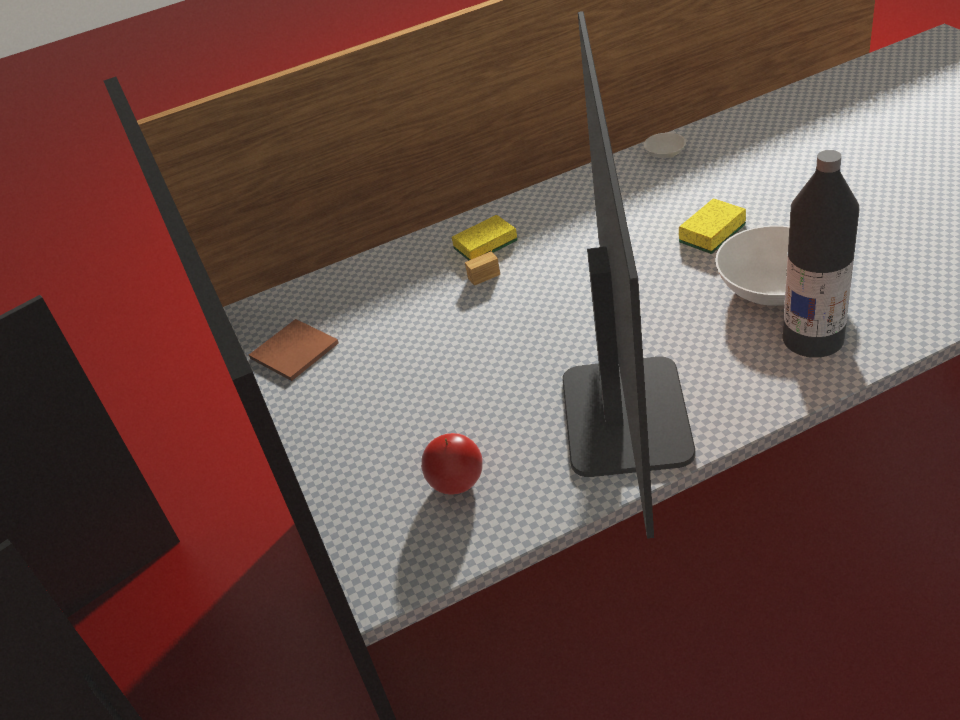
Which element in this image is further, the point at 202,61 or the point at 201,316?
the point at 202,61

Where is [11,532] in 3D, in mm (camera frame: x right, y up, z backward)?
(-1028, -378, -2176)

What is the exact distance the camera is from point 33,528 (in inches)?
86.92

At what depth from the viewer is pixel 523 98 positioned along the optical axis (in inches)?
81.37

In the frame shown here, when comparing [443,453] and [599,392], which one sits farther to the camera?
[599,392]

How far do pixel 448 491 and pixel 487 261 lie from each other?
507 mm

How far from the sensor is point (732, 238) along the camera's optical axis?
63.25 inches

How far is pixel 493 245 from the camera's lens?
1764 millimetres

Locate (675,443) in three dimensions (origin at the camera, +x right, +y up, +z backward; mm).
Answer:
(267, -114, -1355)

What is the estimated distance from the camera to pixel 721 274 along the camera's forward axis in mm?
1540

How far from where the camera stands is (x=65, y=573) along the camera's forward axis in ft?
7.602

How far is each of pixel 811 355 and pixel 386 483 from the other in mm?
644

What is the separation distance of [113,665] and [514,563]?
1.392 metres

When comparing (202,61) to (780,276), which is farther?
(202,61)

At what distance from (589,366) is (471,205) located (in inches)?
30.37

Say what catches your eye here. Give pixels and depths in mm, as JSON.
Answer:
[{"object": "sponge", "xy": [484, 238], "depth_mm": 1764}, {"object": "tile", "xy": [293, 349], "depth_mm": 1640}]

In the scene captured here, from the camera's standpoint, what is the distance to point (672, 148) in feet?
6.352

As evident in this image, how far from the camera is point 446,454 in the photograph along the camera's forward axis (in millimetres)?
1315
